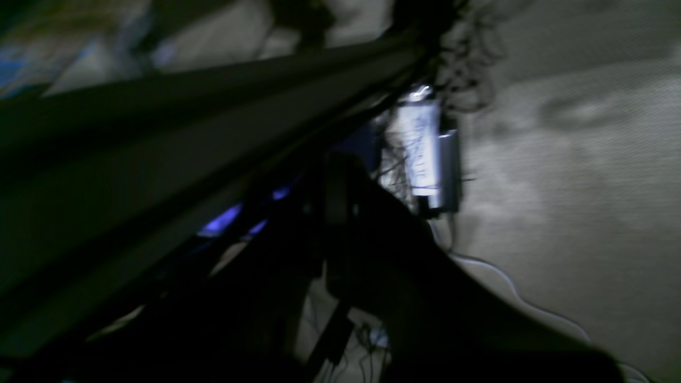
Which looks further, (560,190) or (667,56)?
(560,190)

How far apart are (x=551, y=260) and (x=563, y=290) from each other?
85 mm

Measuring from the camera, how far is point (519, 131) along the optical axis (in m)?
0.572

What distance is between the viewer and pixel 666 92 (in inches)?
18.51

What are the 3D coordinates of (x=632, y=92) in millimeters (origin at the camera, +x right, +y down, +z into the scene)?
(494, -168, 486)

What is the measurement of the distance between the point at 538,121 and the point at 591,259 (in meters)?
0.332

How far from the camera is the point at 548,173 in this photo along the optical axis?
583mm

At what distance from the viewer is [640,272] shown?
59.9 cm

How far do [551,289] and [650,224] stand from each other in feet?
0.770

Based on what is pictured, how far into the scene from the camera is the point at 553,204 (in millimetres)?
605

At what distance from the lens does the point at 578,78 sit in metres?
0.505

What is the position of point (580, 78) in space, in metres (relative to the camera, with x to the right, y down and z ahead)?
(0.418, -0.198, 0.503)

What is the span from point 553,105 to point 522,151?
3.83 inches

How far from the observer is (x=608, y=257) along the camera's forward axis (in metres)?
0.611

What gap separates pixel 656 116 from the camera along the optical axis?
48.7cm

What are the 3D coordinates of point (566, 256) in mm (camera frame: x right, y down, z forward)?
(499, 142, 640)

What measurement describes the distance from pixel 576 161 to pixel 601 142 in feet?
0.160

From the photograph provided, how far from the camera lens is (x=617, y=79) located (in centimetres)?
48.6

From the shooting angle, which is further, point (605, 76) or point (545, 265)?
point (545, 265)

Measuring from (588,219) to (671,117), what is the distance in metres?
0.219

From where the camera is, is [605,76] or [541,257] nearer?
[605,76]
